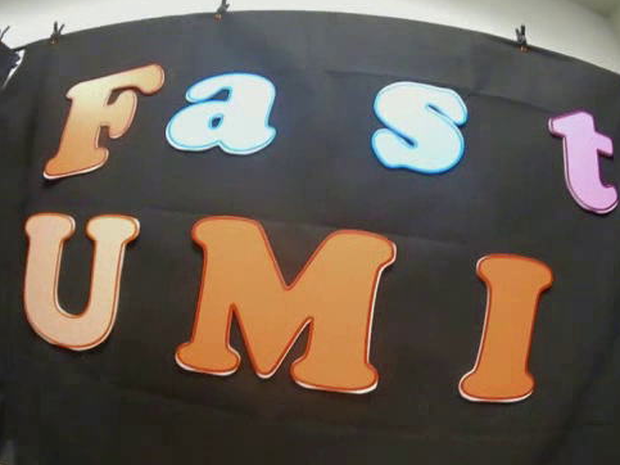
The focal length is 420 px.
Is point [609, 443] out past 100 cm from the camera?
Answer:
No
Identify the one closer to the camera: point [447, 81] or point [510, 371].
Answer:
Point [510, 371]
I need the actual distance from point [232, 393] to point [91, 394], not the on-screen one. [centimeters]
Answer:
29.3 cm
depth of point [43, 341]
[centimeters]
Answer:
70.6 cm
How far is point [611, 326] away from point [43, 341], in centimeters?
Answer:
113.5 cm
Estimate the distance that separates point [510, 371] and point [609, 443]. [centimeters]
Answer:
31.4 cm
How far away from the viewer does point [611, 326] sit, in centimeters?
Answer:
64.3 cm
